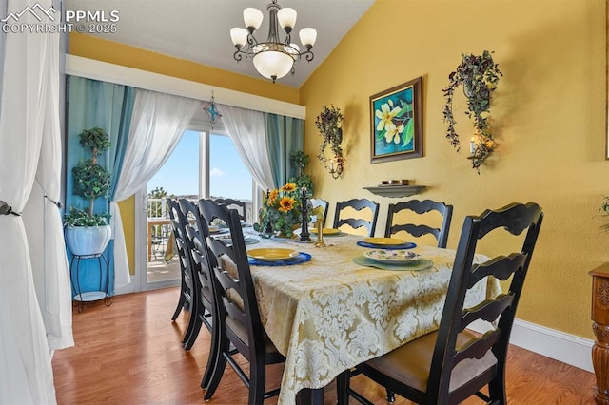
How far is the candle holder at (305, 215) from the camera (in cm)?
195.9
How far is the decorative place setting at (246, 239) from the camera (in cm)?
199.5
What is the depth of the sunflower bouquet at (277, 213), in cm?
202.5
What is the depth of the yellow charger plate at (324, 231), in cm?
226.8
